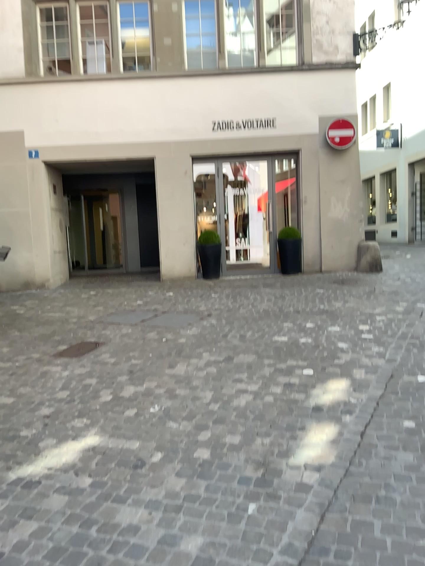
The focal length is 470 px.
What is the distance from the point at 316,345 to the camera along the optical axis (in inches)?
177

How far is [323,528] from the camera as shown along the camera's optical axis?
6.56 feet

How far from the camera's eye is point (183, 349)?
4617 millimetres

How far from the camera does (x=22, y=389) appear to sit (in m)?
3.82

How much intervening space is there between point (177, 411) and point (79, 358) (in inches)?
64.7

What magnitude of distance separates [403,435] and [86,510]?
1.76 metres

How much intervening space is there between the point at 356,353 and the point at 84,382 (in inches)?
92.2

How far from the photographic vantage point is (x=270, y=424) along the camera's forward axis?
2963 mm

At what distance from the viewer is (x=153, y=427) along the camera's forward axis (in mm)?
3031

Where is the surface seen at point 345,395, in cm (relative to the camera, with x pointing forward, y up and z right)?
(332, -80, 93)

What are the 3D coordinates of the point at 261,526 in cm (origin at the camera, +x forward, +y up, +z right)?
(204, -106, 21)

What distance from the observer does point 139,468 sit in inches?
101

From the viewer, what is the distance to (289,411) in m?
3.13

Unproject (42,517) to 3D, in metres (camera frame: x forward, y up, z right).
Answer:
(2.20, -1.10, -0.80)

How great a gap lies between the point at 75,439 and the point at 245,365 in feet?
5.38

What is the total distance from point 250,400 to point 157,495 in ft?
3.87

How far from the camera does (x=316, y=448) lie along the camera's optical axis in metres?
2.64
